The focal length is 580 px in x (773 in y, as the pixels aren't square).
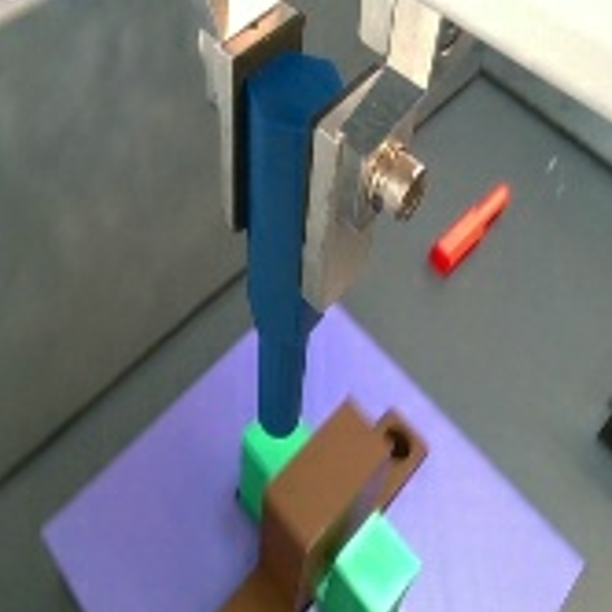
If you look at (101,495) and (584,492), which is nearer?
(101,495)

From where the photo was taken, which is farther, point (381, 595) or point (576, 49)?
point (381, 595)

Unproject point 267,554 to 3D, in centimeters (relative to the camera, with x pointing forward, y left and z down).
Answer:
(29.9, 2.1, 9.9)

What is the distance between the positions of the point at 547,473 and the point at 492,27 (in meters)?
0.414

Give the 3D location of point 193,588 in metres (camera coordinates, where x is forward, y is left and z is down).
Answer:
(0.316, 0.064, 0.120)

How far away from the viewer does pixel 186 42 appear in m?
0.464

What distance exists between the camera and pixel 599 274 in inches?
21.57

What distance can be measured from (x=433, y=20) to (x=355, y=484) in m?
0.196

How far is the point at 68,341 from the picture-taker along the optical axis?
41.1cm

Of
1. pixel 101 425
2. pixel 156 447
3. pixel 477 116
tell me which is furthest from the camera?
pixel 477 116

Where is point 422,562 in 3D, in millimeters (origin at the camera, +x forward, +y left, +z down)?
(339, -68, 113)

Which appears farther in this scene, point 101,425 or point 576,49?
point 101,425

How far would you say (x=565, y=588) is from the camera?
34.0 cm

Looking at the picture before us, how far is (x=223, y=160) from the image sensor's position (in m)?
0.147

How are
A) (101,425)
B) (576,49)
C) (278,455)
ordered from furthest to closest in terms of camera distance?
(101,425), (278,455), (576,49)

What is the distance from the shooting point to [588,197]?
1.965ft

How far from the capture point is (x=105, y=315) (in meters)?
0.428

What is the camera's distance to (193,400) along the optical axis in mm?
377

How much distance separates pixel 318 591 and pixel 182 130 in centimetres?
28.9

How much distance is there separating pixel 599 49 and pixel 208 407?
33.2 cm

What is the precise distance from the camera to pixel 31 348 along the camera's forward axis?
39.5 cm

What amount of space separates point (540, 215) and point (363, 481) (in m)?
0.386

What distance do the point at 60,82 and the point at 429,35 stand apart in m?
0.369
